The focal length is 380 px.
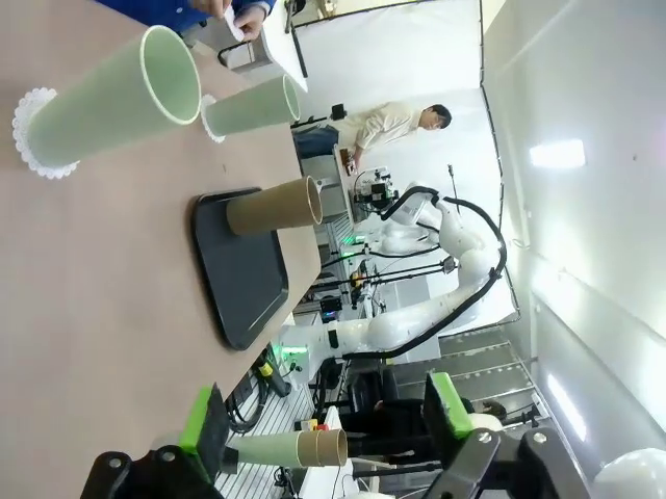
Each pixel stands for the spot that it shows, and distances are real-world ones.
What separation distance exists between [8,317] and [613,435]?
389.0 cm

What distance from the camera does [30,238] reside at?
0.821ft

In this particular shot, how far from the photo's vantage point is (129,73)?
8.37 inches

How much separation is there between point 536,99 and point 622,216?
151.0cm

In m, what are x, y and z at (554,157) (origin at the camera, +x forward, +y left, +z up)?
(3.012, -2.132, 0.931)

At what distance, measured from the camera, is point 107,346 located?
324mm

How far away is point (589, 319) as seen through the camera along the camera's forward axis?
283.4 cm

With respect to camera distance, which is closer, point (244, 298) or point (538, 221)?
point (244, 298)

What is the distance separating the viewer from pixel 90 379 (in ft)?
0.945

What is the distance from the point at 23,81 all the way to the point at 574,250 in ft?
12.333

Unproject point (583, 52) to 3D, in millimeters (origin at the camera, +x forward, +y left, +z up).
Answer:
(2116, -1979, 1576)

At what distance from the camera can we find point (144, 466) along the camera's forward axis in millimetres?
84

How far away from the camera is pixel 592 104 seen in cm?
222.9

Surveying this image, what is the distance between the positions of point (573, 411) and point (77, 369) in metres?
4.337

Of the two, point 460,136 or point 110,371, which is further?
point 460,136

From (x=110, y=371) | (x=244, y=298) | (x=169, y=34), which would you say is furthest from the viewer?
(x=244, y=298)

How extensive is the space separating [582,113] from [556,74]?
472mm

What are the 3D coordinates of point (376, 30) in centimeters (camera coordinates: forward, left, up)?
(277.5, -41.9, 190.9)

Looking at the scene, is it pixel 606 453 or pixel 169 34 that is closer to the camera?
pixel 169 34

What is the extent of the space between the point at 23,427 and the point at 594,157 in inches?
132.46

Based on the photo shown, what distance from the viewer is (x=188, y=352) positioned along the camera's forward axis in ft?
1.549

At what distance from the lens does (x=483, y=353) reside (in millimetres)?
4319

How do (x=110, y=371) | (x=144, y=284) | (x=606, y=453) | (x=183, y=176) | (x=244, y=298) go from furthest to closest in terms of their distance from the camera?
(x=606, y=453) → (x=244, y=298) → (x=183, y=176) → (x=144, y=284) → (x=110, y=371)
